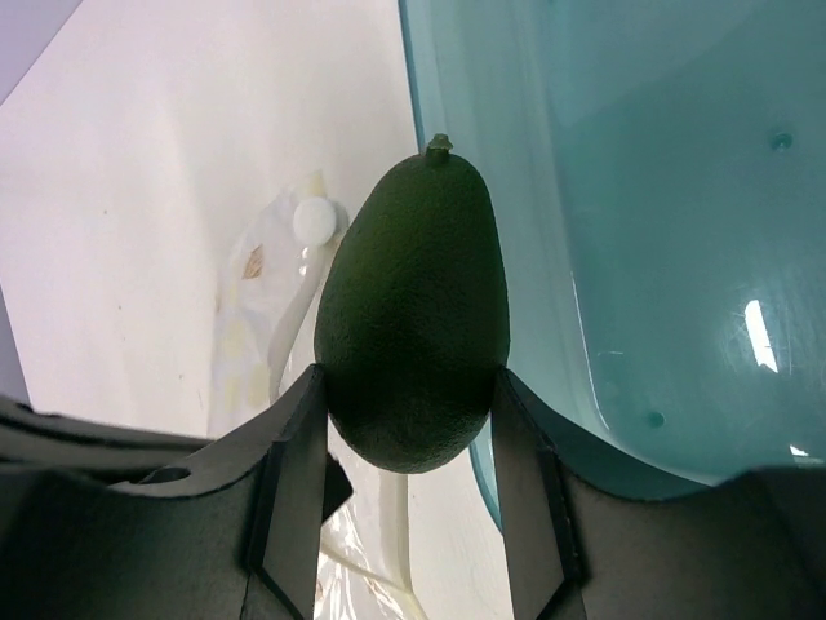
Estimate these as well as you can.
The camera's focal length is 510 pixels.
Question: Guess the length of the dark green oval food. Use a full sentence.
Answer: Taking its longest dimension, the dark green oval food measures about 8.5 cm.

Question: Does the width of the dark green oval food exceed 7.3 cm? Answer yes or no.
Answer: no

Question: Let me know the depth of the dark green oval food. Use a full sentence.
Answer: Along the camera's viewing axis, the dark green oval food is 12.4 cm out.

